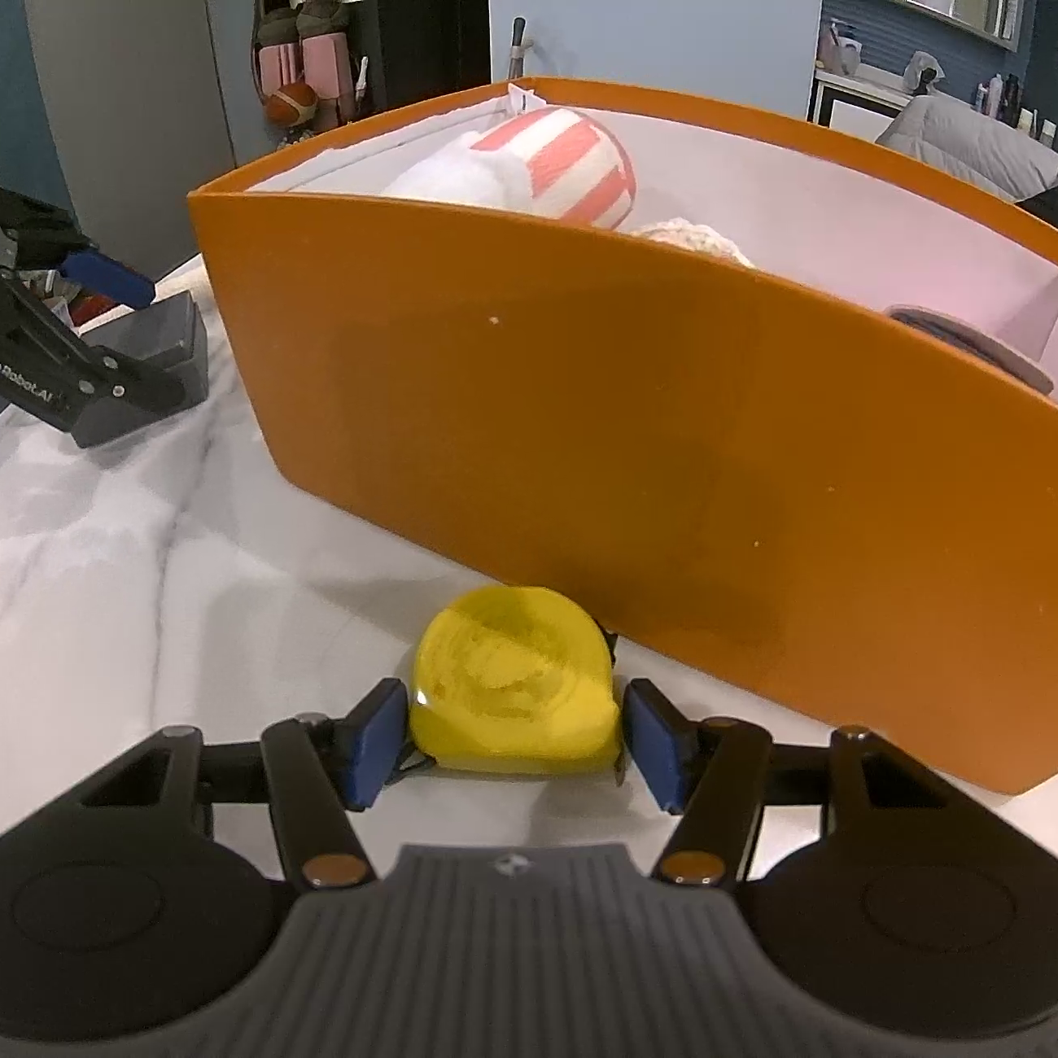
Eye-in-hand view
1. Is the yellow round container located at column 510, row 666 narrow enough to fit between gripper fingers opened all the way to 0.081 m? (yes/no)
Yes.
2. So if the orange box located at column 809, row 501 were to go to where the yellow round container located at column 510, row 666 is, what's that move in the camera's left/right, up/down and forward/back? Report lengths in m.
0.058 left, 0.035 down and 0.027 forward
